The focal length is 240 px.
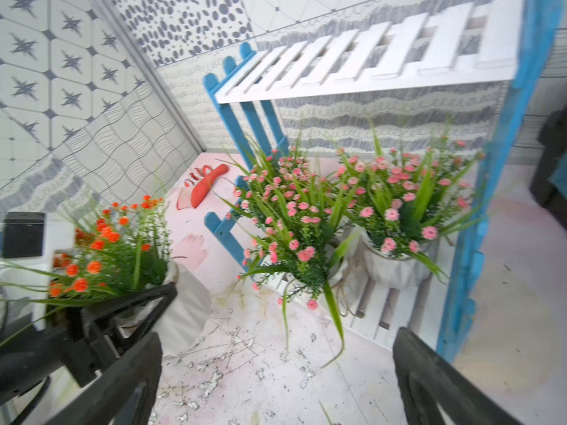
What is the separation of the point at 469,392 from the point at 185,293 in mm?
271

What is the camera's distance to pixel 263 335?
1.231ft

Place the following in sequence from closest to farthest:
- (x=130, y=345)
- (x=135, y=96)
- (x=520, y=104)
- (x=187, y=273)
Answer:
(x=520, y=104), (x=130, y=345), (x=187, y=273), (x=135, y=96)

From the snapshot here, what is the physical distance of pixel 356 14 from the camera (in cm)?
38.2

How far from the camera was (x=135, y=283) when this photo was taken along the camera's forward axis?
236mm

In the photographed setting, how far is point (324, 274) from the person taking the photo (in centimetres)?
28.2

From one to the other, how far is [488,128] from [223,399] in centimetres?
58.4

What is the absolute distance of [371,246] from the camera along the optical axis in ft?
0.992

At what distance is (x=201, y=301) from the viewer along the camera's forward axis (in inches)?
11.95

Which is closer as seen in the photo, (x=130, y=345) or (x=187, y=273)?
(x=130, y=345)

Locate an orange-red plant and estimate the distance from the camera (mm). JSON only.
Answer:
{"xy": [110, 254], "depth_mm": 213}

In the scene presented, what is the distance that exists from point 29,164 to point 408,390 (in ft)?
2.455

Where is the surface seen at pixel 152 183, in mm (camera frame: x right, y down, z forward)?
(-417, -85, 741)

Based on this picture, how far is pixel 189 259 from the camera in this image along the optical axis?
528mm

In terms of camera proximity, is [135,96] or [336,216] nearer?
[336,216]

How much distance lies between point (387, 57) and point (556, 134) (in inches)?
10.10

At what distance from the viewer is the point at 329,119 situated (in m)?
0.542

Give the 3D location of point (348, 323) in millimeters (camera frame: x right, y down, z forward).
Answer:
(88, 141, 329)
